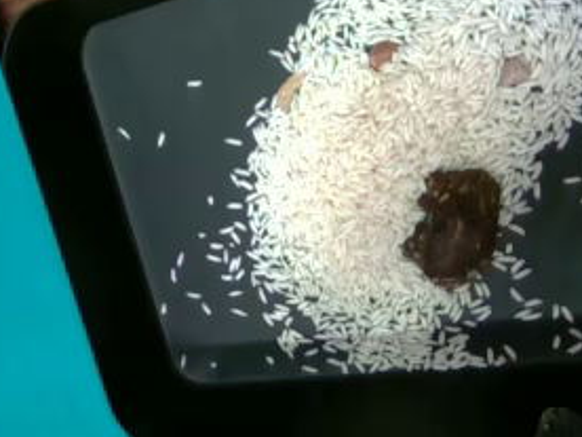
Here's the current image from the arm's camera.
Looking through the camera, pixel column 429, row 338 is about 28.1 cm away.
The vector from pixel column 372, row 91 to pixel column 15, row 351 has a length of 22.1 cm.
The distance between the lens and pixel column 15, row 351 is 33.8 cm.
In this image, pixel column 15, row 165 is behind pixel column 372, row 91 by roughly 4.9 cm.
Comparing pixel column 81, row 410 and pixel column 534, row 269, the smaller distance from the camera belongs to pixel column 534, row 269.
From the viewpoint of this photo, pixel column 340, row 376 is 29.7 cm away.
